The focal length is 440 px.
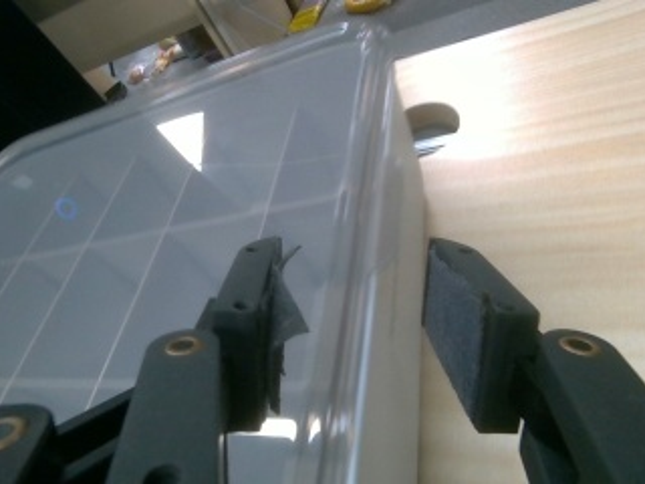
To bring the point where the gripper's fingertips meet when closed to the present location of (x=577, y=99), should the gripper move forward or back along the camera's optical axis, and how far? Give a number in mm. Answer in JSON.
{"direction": "forward", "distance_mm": 136}

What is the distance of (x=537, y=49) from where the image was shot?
0.943ft

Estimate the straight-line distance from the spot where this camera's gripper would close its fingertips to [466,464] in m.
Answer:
0.103

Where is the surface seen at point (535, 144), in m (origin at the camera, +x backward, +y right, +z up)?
(-0.240, 0.116, 0.053)

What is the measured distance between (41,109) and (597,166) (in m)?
1.163

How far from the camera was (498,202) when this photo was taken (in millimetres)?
227

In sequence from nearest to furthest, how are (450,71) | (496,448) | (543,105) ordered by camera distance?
(496,448) → (543,105) → (450,71)

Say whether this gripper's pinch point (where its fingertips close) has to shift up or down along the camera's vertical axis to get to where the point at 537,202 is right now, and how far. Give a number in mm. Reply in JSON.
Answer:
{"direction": "up", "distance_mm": 26}

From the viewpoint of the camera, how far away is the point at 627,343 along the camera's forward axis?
0.546 feet

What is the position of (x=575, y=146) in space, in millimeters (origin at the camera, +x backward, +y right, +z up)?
(-230, 132, 50)

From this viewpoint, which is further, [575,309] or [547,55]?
[547,55]

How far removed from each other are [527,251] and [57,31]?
5.304ft

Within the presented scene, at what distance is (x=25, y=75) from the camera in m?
0.982

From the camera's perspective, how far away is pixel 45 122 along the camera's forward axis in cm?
102.1

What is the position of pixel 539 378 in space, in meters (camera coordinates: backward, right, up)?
(-0.067, 0.033, -0.021)

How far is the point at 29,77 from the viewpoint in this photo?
3.246 ft

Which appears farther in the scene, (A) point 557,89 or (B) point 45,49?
(B) point 45,49

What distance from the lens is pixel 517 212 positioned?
21.9 cm

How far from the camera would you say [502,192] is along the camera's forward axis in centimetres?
23.0

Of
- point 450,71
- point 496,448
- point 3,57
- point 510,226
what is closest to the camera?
point 496,448

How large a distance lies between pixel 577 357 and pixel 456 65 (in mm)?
288

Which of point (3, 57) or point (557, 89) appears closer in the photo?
point (557, 89)

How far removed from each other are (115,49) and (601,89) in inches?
60.10

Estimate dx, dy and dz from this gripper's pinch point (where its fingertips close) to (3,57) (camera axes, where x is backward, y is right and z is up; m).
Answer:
(-0.831, -0.711, 0.413)

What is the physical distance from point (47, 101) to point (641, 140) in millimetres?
1180

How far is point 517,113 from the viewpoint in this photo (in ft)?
0.851

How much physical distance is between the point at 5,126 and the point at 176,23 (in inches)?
24.35
